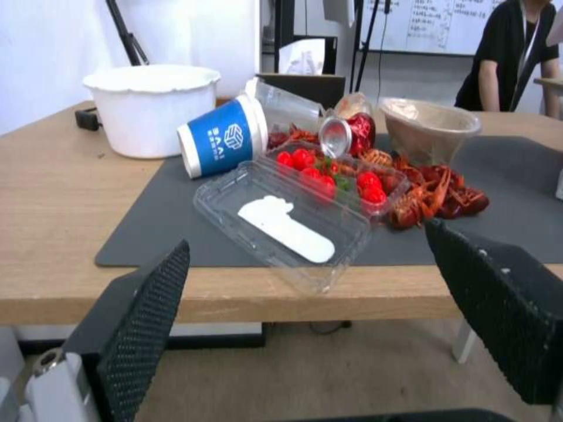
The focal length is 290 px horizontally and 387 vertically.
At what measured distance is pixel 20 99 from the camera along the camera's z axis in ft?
2.47

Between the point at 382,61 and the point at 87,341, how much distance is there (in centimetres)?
305.7

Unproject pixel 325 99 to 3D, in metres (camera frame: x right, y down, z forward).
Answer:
(0.103, -0.219, 0.709)

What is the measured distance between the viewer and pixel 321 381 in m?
1.02

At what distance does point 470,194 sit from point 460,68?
3045 millimetres

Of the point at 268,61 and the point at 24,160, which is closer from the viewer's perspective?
the point at 24,160

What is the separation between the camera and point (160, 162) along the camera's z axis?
1.483ft

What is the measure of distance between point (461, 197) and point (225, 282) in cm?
28.9

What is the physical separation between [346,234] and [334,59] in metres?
2.39

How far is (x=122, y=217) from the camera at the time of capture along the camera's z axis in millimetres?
321

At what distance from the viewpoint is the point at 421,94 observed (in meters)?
2.86

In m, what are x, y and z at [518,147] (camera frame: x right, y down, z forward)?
(0.467, -0.104, 0.566)

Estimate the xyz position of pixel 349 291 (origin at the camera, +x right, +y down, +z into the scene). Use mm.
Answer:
(56, 48, 245)

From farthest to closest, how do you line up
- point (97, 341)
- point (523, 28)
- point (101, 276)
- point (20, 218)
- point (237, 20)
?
point (523, 28) > point (237, 20) > point (20, 218) > point (101, 276) > point (97, 341)

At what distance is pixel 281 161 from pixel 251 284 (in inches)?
7.88

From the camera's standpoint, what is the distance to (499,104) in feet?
5.39

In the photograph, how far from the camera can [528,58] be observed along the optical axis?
155.0 cm

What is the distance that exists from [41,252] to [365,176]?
35.4 centimetres

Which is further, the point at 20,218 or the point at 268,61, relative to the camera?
the point at 268,61

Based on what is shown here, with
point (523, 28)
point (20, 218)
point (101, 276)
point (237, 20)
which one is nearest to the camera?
point (101, 276)

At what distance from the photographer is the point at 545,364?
67mm

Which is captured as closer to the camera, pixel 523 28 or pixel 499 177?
pixel 499 177

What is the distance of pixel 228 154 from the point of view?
1.317 ft
